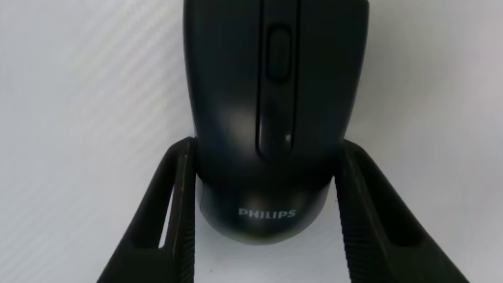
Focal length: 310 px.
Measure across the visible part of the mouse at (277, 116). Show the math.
True span: about 5.1 cm
Edges: (193, 116), (349, 116)
Span in pixels = 349 - 193 = 156 px
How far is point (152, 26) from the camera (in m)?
0.115
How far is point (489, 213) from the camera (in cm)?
15.6
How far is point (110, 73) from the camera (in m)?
0.123
